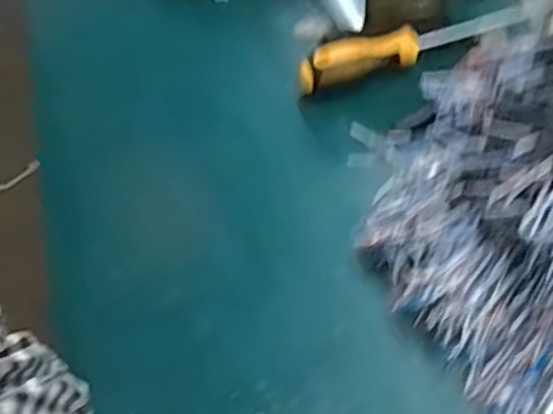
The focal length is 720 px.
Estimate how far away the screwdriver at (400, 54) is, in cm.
52.5
